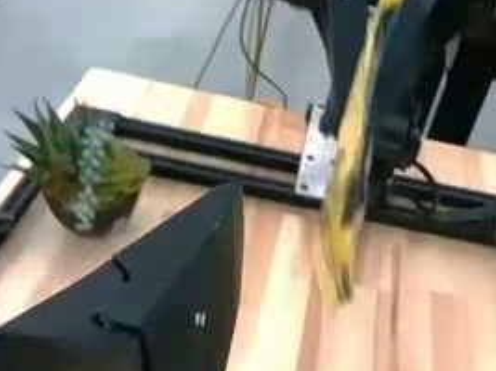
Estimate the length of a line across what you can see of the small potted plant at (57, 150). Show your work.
Physical size ≈ 15.1 cm
Edge pixels: (15, 112), (128, 214)
Size in the image = √((128 - 15)² + (214 - 112)²) = 152 px
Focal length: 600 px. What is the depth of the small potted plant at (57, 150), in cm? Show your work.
Depth = focal length · physical size / size in the image = 600 · 15.1 / 152 = 59.6 cm
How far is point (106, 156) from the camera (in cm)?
60.8
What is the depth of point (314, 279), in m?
0.65
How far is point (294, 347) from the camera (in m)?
0.58
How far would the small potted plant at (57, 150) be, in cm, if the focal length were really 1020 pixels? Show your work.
Depth = focal length · physical size / size in the image = 1020 · 15.1 / 152 = 101.3 cm
